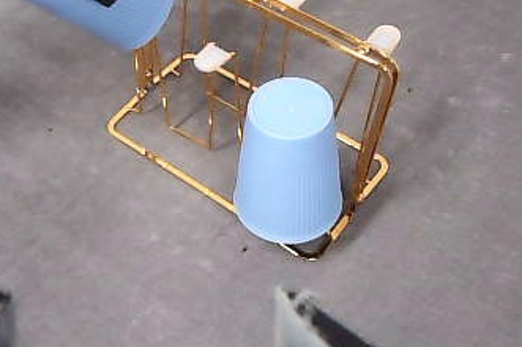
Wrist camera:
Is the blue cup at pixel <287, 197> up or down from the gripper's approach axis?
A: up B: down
B
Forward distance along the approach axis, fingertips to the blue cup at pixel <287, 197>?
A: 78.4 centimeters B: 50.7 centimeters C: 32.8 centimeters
C
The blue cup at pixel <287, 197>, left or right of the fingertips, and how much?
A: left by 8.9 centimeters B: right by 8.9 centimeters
B
